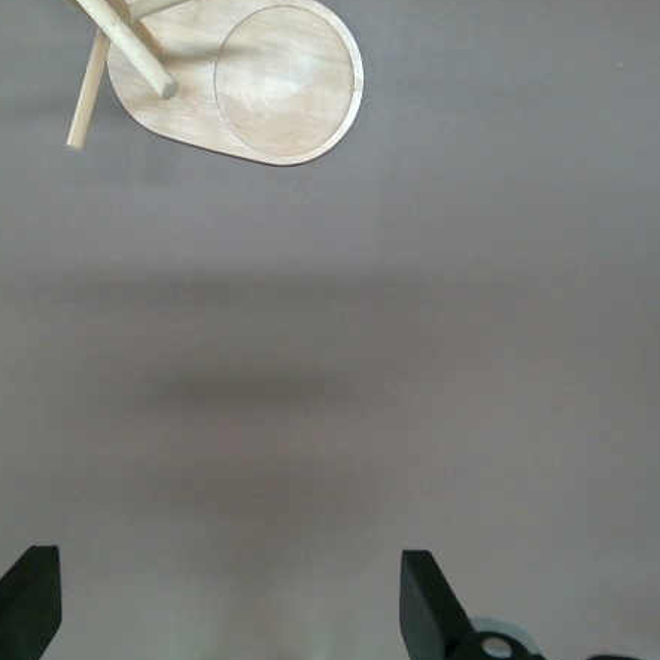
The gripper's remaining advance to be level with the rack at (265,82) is 13.6 inches.
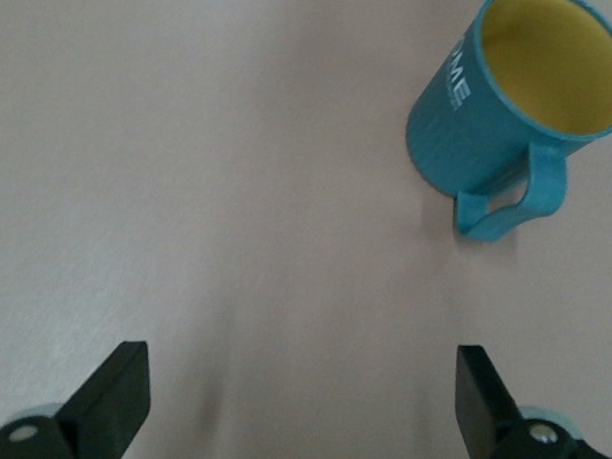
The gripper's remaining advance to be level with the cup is 2.3 inches.
